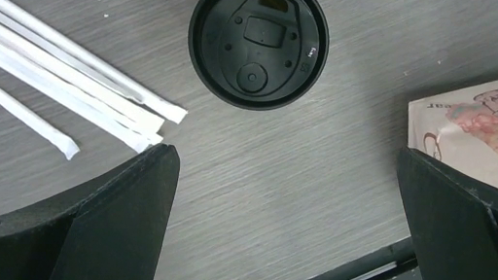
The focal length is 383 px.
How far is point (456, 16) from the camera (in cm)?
35.2
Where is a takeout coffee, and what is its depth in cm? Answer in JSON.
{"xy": [258, 39], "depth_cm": 23.3}
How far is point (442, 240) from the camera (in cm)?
10.6
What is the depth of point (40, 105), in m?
0.32
